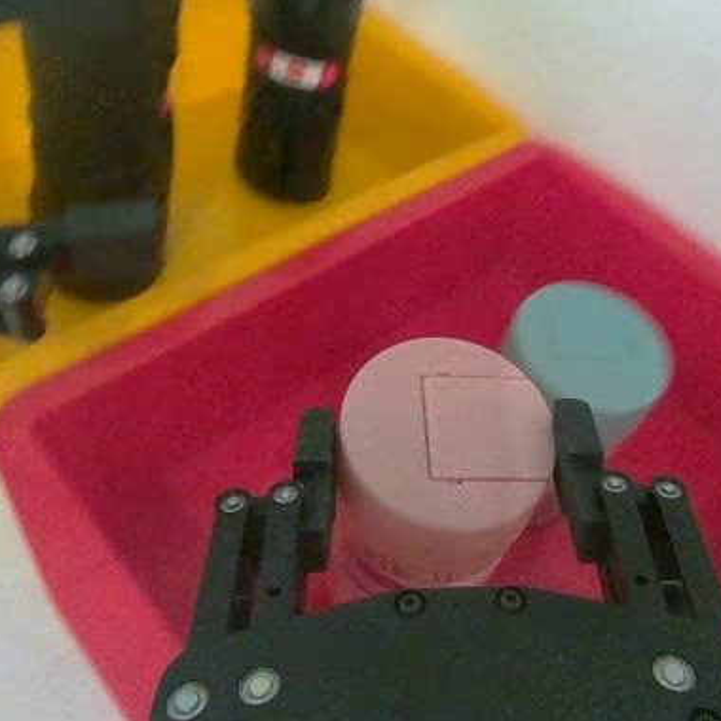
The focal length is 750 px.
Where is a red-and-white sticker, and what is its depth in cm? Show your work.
Pixel: (306, 74)
Edge pixels: (254, 59), (338, 81)
Size in pixels = √((338 − 254)² + (81 − 59)²) = 87 px
True size ≈ 3.5 cm
Depth = focal length × true size / size in pixels = 750 × 3.5 / 87 = 30.2 cm
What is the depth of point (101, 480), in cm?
22.8
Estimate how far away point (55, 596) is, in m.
0.164
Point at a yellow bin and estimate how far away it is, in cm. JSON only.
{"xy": [420, 126], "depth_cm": 35.1}
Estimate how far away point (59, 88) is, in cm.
22.2
